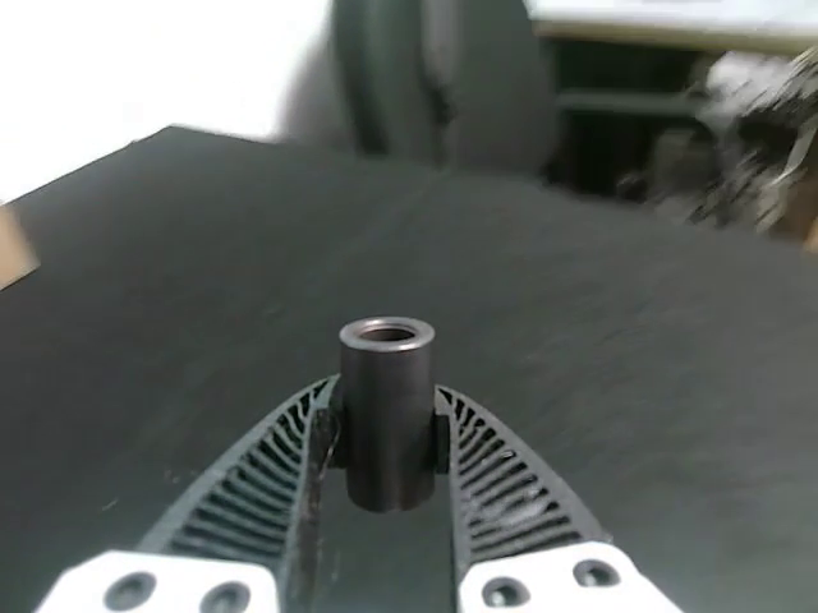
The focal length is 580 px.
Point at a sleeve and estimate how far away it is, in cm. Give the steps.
Pixel: (385, 383)
Endpoints: (385, 317), (385, 511)
Span in pixels = 511 - 317 = 194 px
Actual span ~ 4.1 cm
Distance from the camera = focal length * actual span / span in pixels = 580 * 4.1 / 194 = 12.3 cm
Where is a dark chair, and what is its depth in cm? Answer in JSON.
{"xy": [435, 77], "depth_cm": 74.1}
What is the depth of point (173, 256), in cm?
40.3
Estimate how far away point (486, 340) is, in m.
0.318
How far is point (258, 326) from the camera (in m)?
0.337
